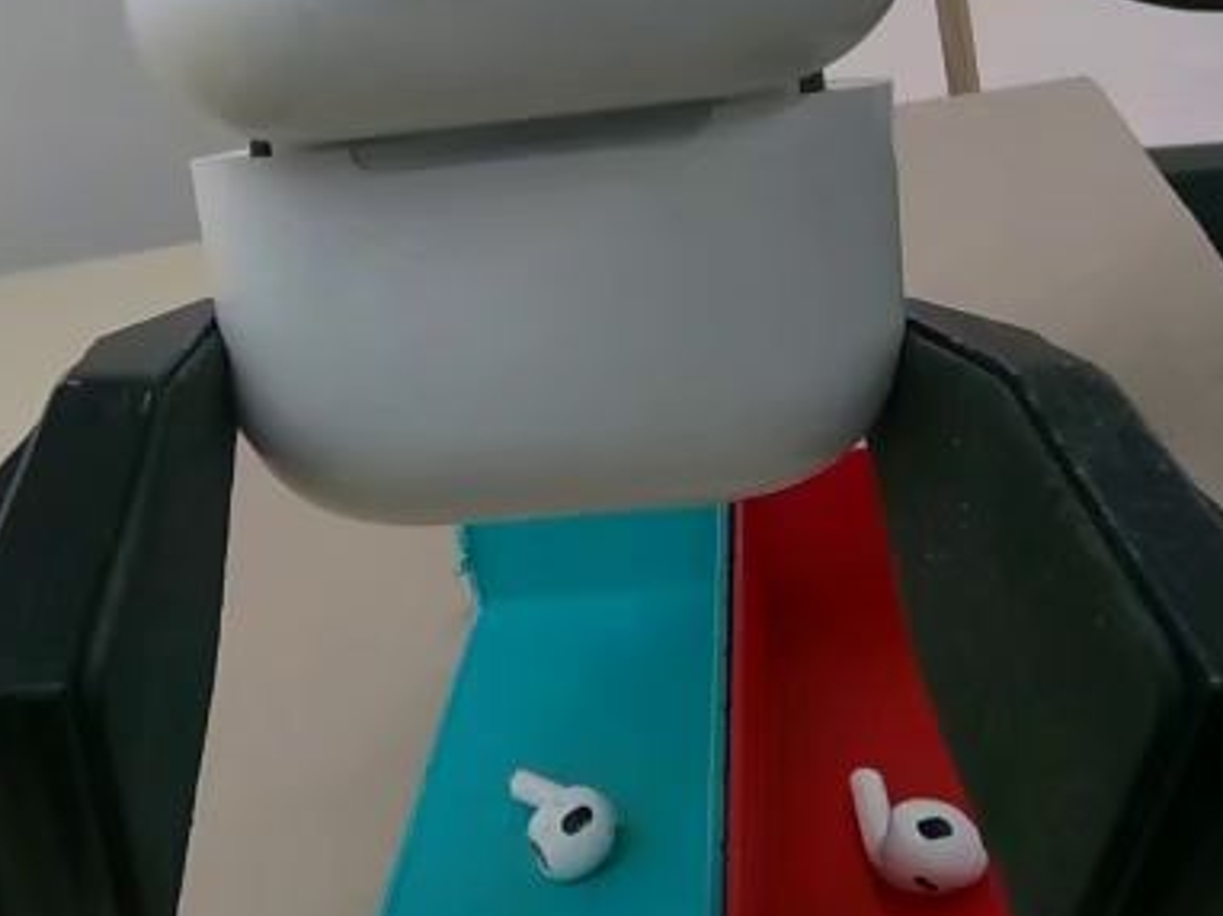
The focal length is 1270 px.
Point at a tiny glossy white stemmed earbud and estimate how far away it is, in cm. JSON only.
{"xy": [571, 831], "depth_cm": 23.5}
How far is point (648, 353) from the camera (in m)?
0.086
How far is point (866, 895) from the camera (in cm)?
21.2
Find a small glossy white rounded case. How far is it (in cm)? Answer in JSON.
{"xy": [549, 257], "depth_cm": 8.5}
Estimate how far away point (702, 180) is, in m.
0.083
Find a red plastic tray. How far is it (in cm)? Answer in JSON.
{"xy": [792, 799], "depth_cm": 23.5}
